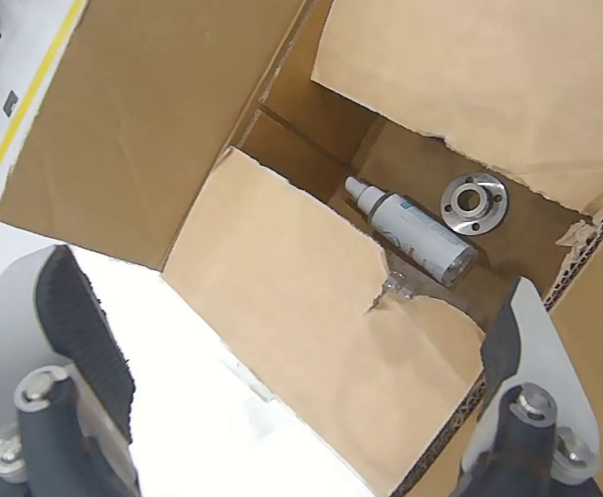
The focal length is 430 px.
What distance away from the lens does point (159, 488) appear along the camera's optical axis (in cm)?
51.9

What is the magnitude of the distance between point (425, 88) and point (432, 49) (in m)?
0.02

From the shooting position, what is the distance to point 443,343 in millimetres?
225

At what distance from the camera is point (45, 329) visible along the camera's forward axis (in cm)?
8.7

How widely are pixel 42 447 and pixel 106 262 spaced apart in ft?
1.99

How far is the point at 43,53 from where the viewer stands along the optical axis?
1994 mm

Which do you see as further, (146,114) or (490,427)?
(146,114)

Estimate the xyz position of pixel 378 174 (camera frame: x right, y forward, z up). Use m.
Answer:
(0.073, 0.404, 0.070)

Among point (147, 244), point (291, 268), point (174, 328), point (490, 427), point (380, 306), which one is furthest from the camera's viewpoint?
point (174, 328)

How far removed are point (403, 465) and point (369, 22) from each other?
0.886 ft

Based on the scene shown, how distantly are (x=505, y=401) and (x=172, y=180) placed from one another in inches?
11.17

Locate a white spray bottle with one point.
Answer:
(409, 227)

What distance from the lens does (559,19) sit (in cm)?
21.8

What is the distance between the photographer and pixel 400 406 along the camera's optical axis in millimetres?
230

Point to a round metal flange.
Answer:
[474, 200]

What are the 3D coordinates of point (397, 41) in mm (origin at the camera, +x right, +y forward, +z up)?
(60, 265, 129)

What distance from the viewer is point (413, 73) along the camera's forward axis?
25.7 centimetres

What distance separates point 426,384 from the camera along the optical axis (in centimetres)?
22.4

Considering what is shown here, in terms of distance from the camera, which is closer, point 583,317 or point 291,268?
point 583,317
